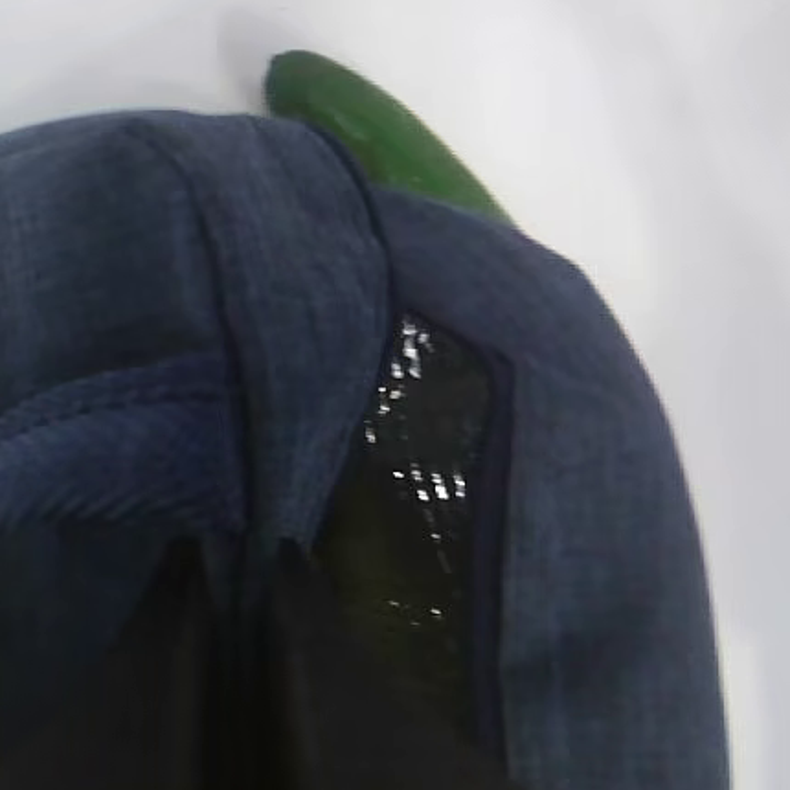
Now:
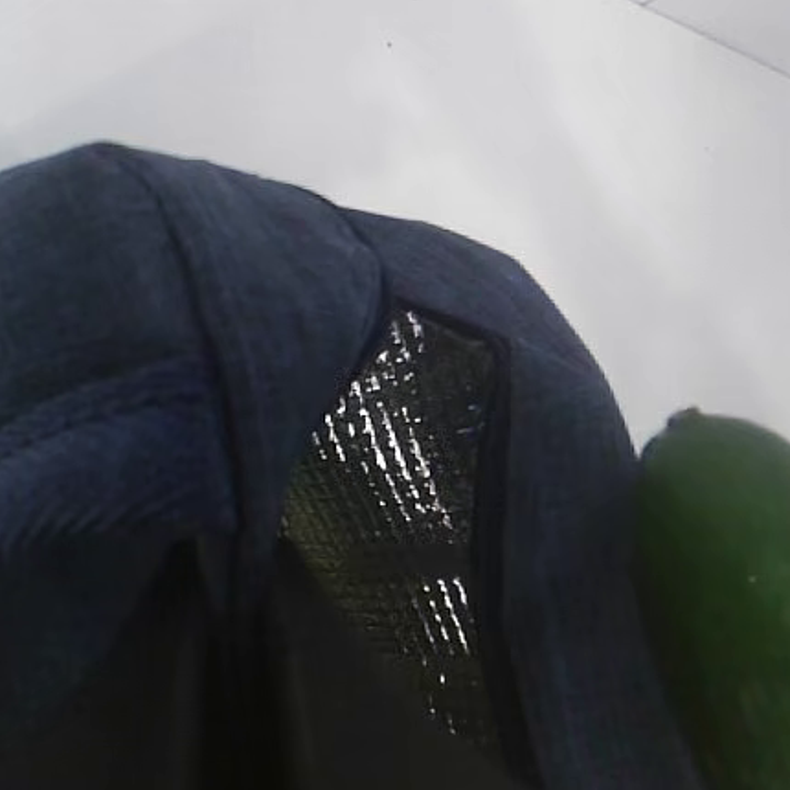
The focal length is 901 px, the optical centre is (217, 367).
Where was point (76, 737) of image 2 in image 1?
on the gripper
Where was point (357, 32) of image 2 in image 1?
out of view
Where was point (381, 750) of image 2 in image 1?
on the gripper
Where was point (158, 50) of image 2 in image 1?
out of view
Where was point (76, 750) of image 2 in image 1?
on the gripper
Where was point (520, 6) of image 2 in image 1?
out of view
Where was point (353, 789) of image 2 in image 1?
on the gripper
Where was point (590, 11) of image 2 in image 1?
out of view
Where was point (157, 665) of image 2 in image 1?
on the gripper
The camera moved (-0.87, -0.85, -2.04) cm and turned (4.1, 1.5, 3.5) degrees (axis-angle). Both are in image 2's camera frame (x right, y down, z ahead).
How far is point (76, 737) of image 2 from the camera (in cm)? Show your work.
Match in image 1: it moves with the camera, so can't triangulate
Depth by eye ≈ 7.4 cm
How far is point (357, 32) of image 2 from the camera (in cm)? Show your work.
Match in image 1: out of view, so can't triangulate
Depth by eye ≈ 40.2 cm
